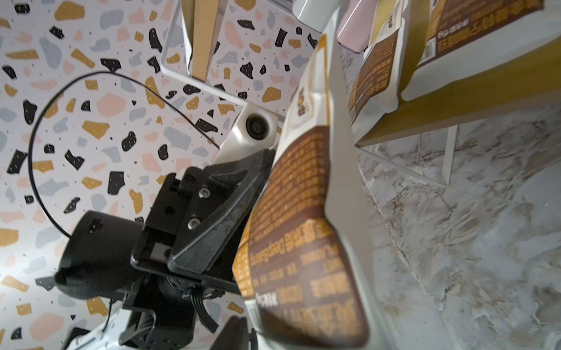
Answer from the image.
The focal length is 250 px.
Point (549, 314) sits 21 cm from the camera.
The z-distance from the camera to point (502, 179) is 28 cm.
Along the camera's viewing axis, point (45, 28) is 60 cm out.
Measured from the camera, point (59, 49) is 60 cm away.
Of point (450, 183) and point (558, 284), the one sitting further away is point (450, 183).
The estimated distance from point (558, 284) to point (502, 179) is 11 cm.
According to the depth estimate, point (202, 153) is 70 cm from the camera.
